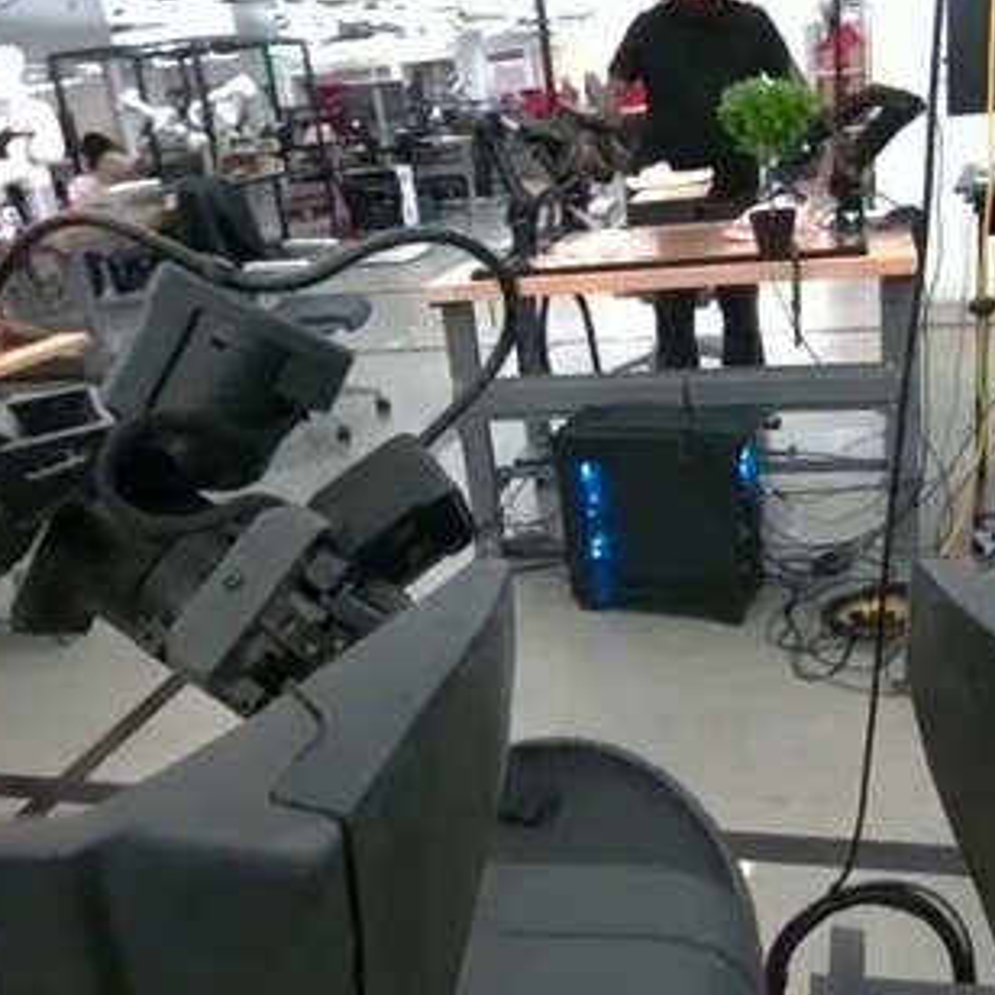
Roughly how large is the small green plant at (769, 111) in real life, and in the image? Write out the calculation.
Real size ≈ 20.2 cm
Edges: (738, 143), (799, 82)
Size in the image = sqrt((799 - 738)^2 + (143 - 82)^2) = 86 px
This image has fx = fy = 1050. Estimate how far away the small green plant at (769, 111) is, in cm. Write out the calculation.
Distance from the camera = focal length * real size / size in the image = 1050 * 20.2 / 86 = 246.6 cm
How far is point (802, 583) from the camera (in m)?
2.704
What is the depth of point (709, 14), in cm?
277.1
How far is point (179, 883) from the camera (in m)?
0.041
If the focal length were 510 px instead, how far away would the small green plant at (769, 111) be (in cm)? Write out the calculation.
Distance from the camera = focal length * real size / size in the image = 510 * 20.2 / 86 = 119.8 cm
